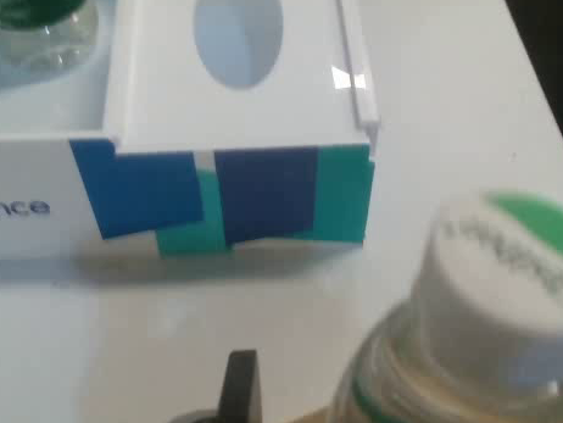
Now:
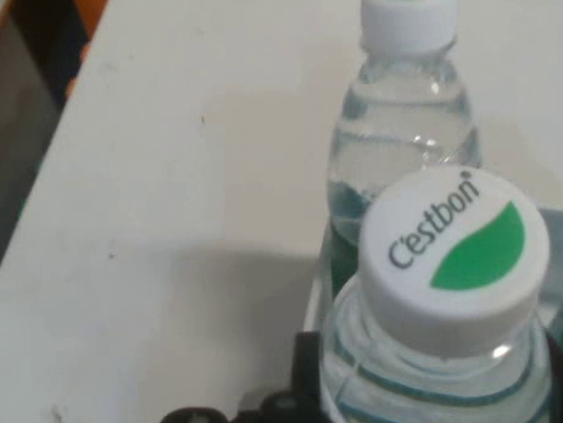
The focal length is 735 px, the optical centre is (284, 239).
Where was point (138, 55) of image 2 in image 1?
out of view
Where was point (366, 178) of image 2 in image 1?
out of view
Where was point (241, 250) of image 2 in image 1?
out of view
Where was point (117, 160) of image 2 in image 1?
out of view
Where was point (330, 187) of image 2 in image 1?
out of view
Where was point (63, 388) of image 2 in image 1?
out of view
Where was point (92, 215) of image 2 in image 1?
out of view
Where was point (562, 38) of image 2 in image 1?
out of view
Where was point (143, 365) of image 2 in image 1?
out of view
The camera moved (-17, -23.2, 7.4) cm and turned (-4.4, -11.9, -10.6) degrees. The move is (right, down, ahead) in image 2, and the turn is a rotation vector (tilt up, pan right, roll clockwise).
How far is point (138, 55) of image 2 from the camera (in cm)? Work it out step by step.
Same point in image 1: out of view, so can't triangulate
Depth ≈ 49.9 cm
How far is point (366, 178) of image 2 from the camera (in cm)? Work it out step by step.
Same point in image 1: out of view, so can't triangulate
Depth ≈ 27.3 cm
